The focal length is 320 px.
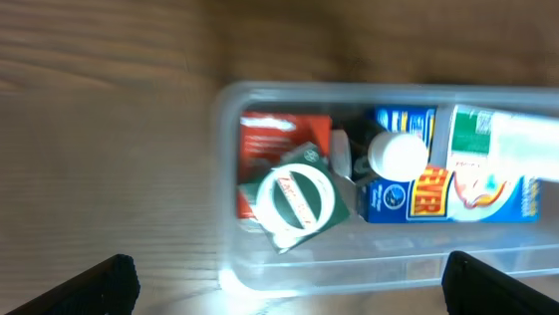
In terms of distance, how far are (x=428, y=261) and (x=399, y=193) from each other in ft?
0.33

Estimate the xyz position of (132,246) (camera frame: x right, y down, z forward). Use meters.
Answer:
(-0.129, 0.078, 0.282)

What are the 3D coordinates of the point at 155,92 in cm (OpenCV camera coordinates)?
(-10.3, -5.4, 27.0)

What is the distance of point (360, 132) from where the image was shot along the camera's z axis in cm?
24.1

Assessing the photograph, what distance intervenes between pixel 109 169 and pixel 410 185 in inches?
10.16

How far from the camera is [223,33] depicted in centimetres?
27.2

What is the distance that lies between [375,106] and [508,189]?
151 millimetres

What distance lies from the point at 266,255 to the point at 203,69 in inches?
6.94

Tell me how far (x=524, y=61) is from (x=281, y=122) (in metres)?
0.26

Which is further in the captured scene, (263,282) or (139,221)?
(263,282)

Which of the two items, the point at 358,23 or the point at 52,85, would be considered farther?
the point at 358,23

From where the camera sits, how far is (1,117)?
254 mm

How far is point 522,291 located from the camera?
6.8 cm

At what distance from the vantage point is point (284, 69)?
0.28m

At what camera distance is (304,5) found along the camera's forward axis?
0.28 m

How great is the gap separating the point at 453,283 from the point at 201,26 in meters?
0.26

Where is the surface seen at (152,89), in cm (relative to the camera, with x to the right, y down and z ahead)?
(-10.5, -5.7, 26.9)

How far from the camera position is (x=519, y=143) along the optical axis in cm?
26.7

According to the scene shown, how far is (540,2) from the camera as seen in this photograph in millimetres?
315

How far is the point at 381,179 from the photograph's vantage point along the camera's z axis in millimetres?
275
